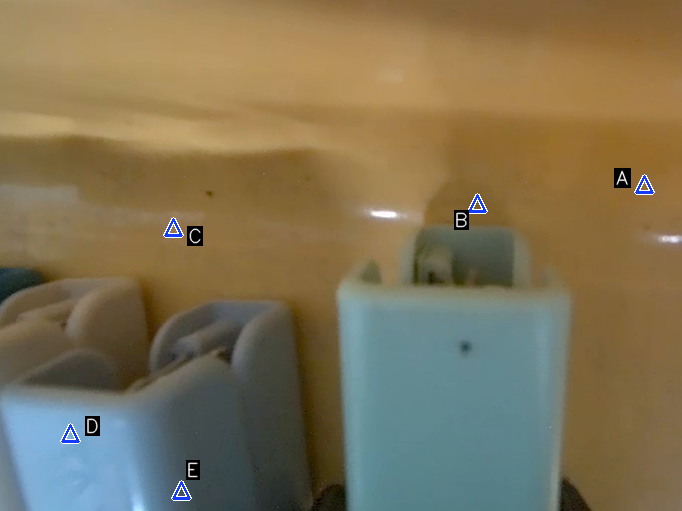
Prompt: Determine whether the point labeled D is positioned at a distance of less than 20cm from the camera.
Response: Yes.

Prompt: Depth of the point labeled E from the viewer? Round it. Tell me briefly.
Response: Estimated at 7cm.

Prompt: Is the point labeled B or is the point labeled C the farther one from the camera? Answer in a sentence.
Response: The farther one is the point labeled C.

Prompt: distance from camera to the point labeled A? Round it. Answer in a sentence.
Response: It's about 7cm away.

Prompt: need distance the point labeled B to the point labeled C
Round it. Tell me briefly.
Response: Looks like 6cm.

